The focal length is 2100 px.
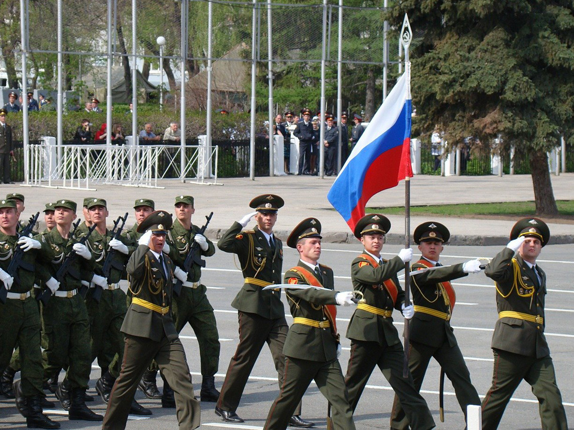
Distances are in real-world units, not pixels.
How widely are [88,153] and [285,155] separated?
17938 millimetres

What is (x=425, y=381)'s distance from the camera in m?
19.0

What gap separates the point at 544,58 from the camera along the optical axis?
44787mm

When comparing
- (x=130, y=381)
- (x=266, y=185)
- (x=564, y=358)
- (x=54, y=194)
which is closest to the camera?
(x=130, y=381)

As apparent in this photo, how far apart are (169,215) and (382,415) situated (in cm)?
247

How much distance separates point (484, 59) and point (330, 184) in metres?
16.8

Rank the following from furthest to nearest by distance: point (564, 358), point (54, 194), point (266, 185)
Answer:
point (266, 185) > point (54, 194) > point (564, 358)

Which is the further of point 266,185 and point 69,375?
point 266,185

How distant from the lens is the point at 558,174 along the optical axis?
76.8 m

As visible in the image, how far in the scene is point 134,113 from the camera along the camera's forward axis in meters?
58.7

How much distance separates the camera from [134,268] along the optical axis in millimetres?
15140

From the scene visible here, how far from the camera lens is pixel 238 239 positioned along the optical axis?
56.7 ft

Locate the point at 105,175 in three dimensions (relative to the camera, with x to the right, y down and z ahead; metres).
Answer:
(-5.10, -1.11, 58.87)

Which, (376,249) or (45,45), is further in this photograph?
(45,45)

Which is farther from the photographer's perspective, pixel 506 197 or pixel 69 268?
pixel 506 197

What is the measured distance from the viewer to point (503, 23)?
45.8 metres

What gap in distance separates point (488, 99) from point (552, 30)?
2031 mm

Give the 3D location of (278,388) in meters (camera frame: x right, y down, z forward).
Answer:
(-0.07, 1.52, 18.41)

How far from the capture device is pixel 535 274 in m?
15.0

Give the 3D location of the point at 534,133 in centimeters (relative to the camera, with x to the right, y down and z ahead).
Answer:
(529, -174, 4497)

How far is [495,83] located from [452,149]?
2.97 m

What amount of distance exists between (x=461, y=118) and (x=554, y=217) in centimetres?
300

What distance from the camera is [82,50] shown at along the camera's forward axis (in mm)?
60338
